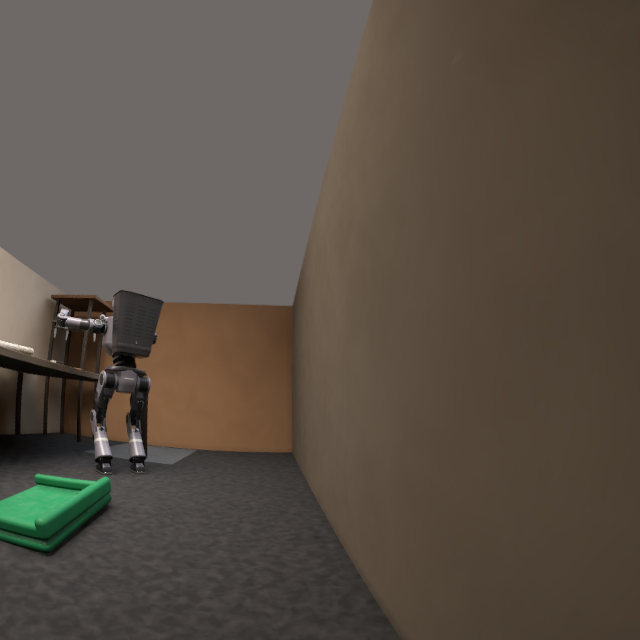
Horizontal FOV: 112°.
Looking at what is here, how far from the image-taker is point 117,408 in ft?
12.223

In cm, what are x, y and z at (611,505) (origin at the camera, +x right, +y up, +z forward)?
(25.1, -16.0, 17.0)

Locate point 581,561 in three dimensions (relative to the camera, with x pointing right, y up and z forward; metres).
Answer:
(0.248, -0.229, 0.179)

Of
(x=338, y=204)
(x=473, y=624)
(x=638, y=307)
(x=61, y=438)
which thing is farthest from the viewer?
(x=61, y=438)

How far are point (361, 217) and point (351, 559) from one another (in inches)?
47.25

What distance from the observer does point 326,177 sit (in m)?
1.817

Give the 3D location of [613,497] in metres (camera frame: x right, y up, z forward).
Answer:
(0.251, -0.152, 0.171)

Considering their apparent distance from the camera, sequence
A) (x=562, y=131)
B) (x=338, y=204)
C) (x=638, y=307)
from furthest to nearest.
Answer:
(x=338, y=204) > (x=562, y=131) > (x=638, y=307)

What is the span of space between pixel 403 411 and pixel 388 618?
0.566 m

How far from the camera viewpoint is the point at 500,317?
370mm

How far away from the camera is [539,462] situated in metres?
0.275

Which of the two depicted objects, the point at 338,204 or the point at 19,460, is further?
the point at 19,460

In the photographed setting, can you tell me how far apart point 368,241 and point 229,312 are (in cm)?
362.2

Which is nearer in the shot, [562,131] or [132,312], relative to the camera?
[562,131]

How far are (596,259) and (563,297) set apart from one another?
56mm

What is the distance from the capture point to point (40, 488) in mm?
1095

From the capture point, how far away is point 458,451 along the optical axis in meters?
0.440

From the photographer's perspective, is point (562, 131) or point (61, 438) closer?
point (562, 131)

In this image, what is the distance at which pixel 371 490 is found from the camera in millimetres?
827

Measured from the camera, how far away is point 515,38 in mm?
260

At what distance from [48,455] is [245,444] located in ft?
7.899

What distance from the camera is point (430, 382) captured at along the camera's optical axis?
0.553m

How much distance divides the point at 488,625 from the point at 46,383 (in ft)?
15.058
